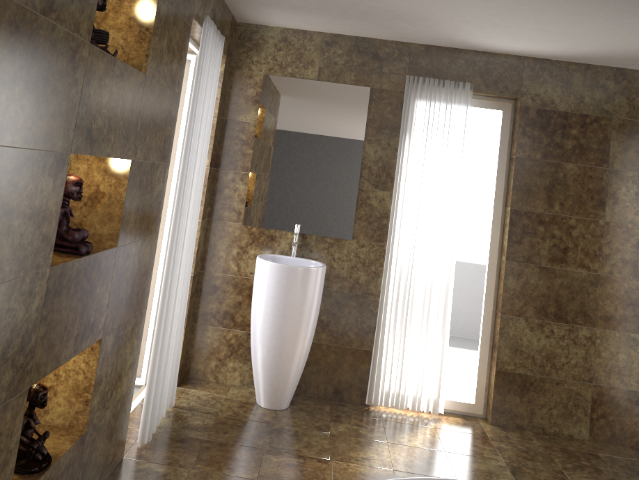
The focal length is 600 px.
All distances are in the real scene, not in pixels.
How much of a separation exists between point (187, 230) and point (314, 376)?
57.3 inches

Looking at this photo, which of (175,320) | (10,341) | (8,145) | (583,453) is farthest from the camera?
(583,453)

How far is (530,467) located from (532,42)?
2510mm

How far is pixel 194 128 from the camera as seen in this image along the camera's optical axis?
10.7 ft

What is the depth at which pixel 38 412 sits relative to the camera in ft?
8.38

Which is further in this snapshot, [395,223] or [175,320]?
[395,223]

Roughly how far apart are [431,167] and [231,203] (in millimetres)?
1415

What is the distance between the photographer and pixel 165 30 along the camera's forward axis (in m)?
2.56

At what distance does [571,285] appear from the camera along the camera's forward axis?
426cm

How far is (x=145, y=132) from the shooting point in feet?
8.42

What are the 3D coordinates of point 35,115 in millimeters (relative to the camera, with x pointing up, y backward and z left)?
(334, -1599, 780)

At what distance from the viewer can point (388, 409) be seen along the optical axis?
14.3 ft

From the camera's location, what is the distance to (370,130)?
419 centimetres

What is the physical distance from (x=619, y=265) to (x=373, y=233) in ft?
5.46

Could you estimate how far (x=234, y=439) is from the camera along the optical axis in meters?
3.56

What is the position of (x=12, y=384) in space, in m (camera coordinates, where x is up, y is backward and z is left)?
(-0.40, -1.83, 0.88)

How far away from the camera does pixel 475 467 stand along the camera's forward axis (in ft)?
12.1

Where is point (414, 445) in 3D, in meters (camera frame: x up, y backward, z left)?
(-1.16, -3.85, -0.55)

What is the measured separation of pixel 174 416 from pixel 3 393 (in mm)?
2025

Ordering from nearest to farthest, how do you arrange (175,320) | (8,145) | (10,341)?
(8,145)
(10,341)
(175,320)

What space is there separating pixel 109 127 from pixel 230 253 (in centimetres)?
220

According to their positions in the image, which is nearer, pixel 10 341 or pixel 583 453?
pixel 10 341

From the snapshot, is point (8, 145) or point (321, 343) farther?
point (321, 343)
